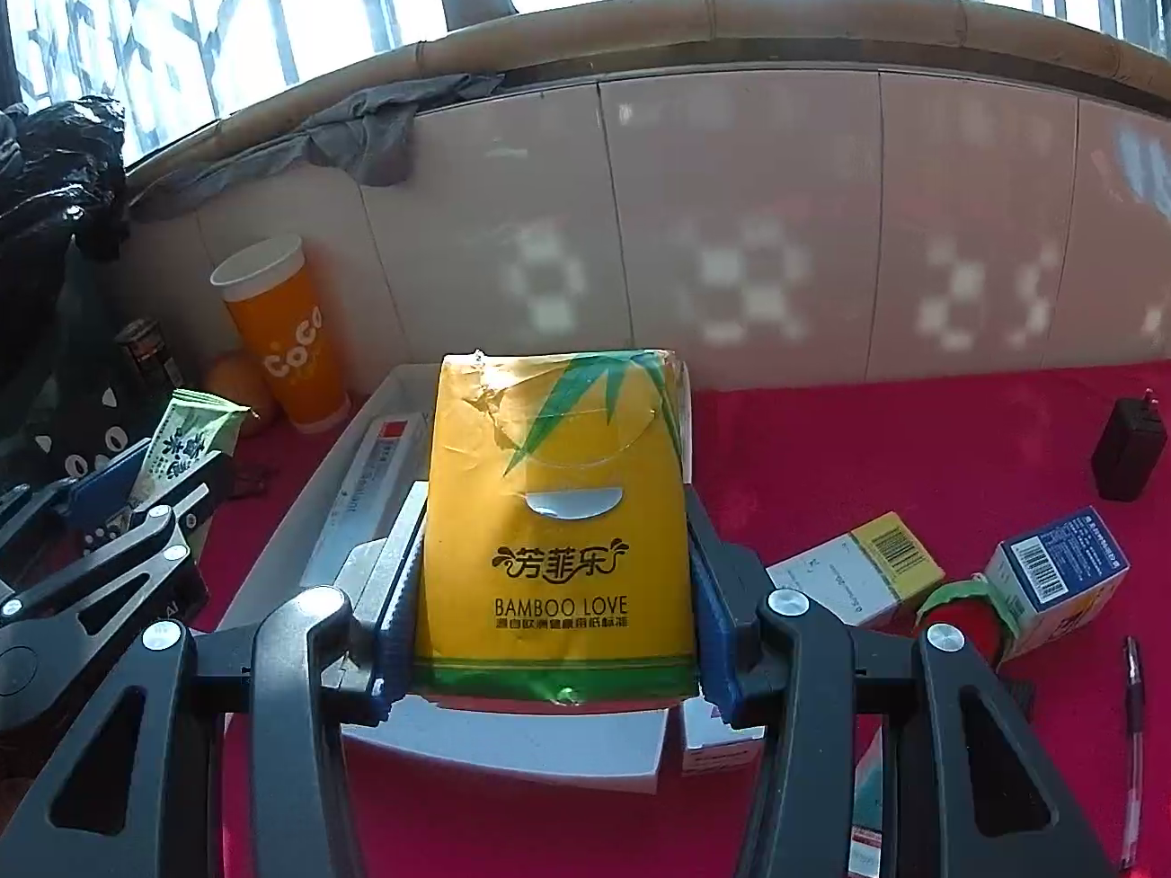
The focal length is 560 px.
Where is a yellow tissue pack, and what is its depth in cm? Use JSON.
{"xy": [554, 596], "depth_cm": 8.8}
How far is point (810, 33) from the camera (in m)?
0.316
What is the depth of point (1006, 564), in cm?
19.5
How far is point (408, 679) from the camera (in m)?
0.080
